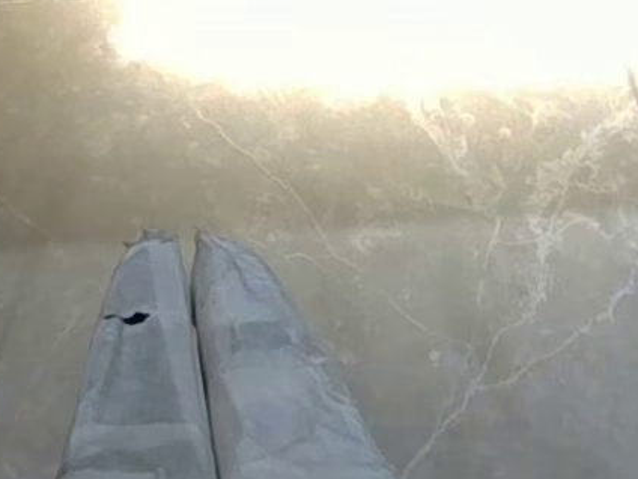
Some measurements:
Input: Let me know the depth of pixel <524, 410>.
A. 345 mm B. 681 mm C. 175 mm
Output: B.
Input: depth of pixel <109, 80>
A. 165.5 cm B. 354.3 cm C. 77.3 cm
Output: C.
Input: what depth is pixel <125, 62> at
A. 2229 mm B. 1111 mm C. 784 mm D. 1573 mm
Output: C.
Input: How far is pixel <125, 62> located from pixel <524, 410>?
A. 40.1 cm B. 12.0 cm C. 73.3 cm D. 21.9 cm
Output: A.
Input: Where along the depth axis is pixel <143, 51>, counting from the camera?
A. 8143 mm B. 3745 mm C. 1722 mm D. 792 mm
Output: D.
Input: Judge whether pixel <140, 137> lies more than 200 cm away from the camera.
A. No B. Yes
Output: A.
